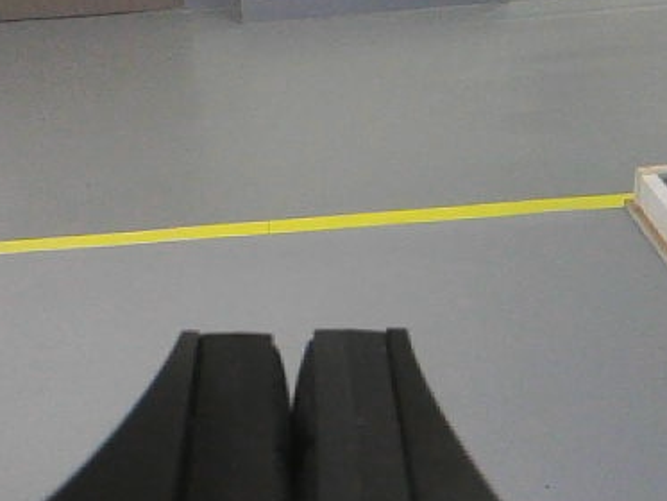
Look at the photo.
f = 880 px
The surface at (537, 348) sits 148 cm from the camera.
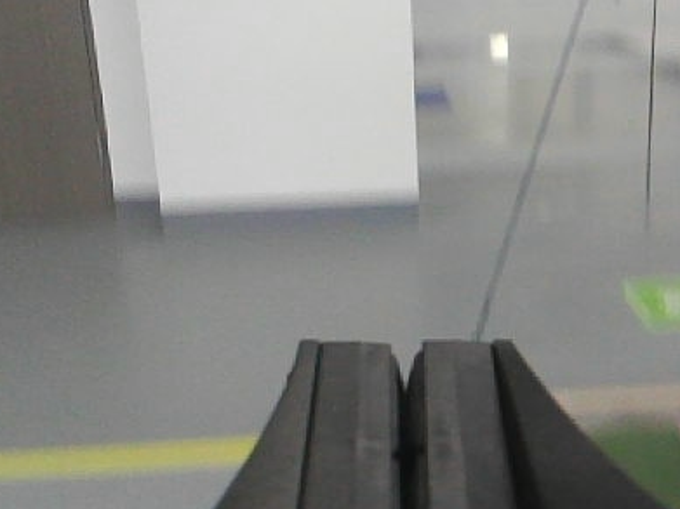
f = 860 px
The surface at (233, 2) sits 293 cm from the camera.
